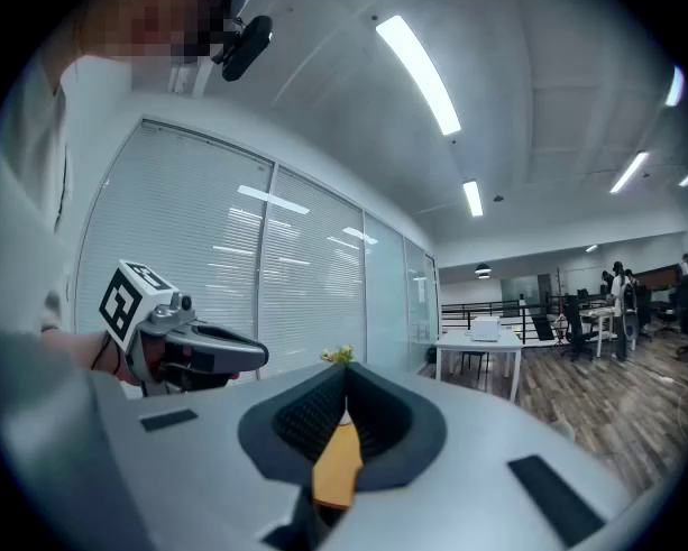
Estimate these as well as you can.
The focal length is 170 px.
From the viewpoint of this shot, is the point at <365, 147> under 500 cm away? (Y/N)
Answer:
Y
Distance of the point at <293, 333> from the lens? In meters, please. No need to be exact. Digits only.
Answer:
1.14
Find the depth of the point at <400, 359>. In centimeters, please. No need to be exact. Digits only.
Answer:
220
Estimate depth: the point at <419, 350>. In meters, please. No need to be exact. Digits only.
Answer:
2.78
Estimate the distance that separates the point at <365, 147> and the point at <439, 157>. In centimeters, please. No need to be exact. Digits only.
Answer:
136
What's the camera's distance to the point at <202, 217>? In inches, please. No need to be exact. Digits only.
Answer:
32
